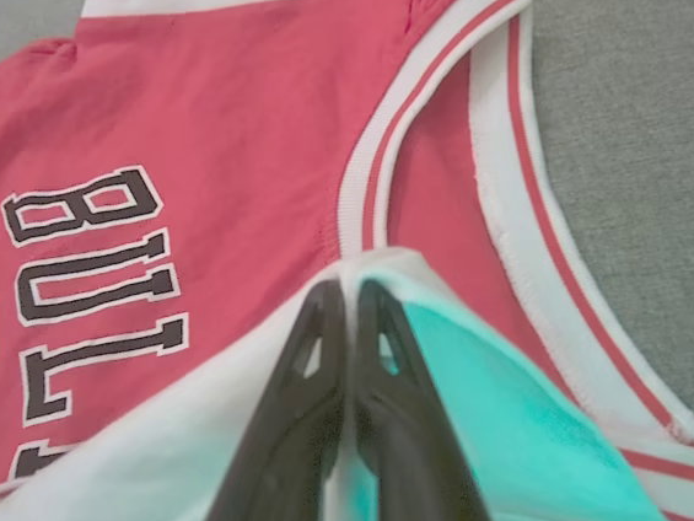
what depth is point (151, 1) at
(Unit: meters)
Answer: 0.250 m
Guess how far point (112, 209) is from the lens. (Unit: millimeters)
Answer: 228 mm
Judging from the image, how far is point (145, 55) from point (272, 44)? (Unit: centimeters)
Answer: 5.5 cm
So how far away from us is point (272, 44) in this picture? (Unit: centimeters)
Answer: 23.7 cm
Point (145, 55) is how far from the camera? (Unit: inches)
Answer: 9.7 in
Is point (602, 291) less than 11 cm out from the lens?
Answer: no
